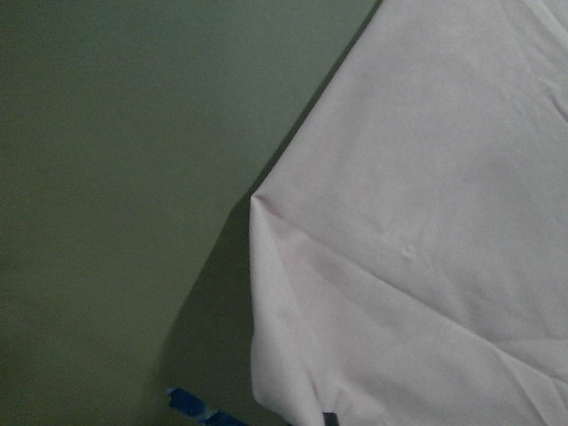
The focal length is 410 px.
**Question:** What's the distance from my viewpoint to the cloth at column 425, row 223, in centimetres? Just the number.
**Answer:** 20.7

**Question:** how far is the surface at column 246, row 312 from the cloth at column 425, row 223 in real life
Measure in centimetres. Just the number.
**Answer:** 10.0

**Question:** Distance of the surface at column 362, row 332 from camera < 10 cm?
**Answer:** no

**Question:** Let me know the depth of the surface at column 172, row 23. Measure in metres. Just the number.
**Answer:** 0.200

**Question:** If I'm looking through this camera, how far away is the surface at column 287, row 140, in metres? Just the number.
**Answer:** 0.204

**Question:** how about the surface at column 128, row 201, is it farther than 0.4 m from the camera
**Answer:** no

